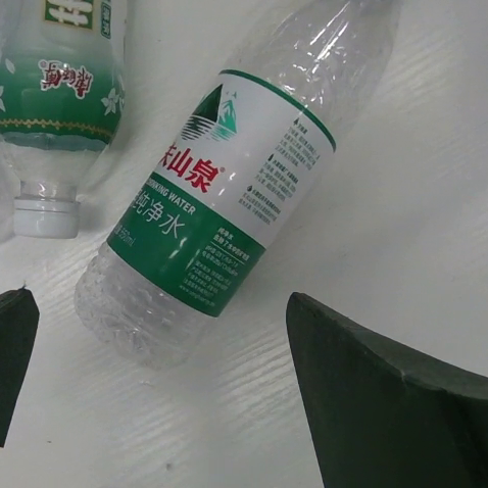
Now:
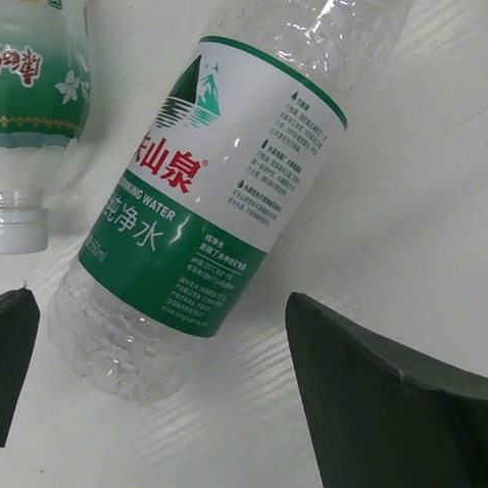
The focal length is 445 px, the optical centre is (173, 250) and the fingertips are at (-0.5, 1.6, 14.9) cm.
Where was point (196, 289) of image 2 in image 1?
[208, 273]
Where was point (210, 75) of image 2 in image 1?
[230, 100]
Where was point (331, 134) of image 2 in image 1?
[323, 154]
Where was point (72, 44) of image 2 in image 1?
[116, 67]
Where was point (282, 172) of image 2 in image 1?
[282, 181]
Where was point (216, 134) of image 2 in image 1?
[233, 147]
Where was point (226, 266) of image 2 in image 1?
[233, 255]
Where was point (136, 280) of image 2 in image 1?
[159, 261]
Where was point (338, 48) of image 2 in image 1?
[331, 86]
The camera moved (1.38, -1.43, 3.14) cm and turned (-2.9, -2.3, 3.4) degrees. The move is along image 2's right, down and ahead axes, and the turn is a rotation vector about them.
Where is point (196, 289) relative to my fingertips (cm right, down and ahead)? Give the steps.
Match in image 1: (208, 273)
Lens distortion: small
Without the rotation = (208, 273) rotated by (2.9, 2.3, -3.4) degrees = (227, 248)
Disparity in y = 248 - 289 = -41 px
Pixels from centre = 248 - 250 = -2 px
Depth = (focal length · move down - pixels from centre · move ahead) / disparity = (445 · (-1.43) - (-2) · 3.14) / (-41) = (-636.35 - (-6.28)) / (-41) = -630.07 / (-41) = 15.4 cm
Right of the camera = (x - centre x) · depth / focal length = (196 - 173) · 15.4 / 445 = 0.8 cm
Down from the camera = (y - centre y) · depth / focal length = (289 - 250) · 15.4 / 445 = 1.3 cm
Offset = (right, down, depth) - fingertips = (0.8, 1.3, 15.4) - (-0.5, 1.6, 14.9) = (1.3, -0.3, 0.5) cm
Is that point where the fingertips would close? maybe
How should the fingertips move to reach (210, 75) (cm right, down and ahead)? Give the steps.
Match in image 1: (230, 100)
Lens distortion: small
Without the rotation = (230, 100) rotated by (2.9, 2.3, -3.4) degrees = (240, 70)
Disparity in x = 240 - 210 = 30 px
Pixels from centre = 240 - 173 = 67 px
Depth = (focal length · move right - pixels from centre · move ahead) / disparity = (445 · 1.38 - 67 · 3.14) / 30 = (614.1 - 210.38) / 30 = 403.72 / 30 = 13.5 cm
Right of the camera = (x - centre x) · depth / focal length = (210 - 173) · 13.5 / 445 = 1.1 cm
Down from the camera = (y - centre y) · depth / focal length = (75 - 250) · 13.5 / 445 = -5.3 cm
Offset = (right, down, depth) - fingertips = (1.1, -5.3, 13.5) - (-0.5, 1.6, 14.9) = (1.6, -6.9, -1.4) cm
Is that point where the fingertips would close? no
